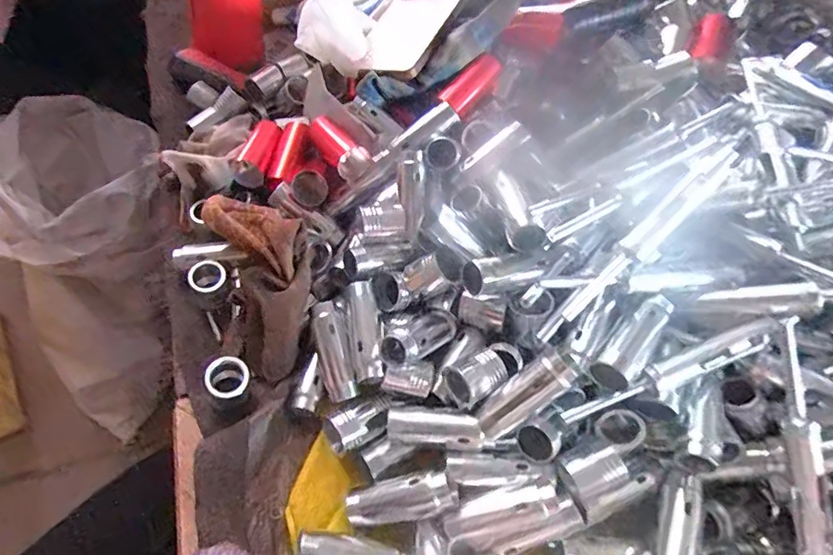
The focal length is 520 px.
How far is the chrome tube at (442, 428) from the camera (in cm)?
34.8
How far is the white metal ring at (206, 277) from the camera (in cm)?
41.5
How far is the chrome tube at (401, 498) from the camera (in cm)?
33.1
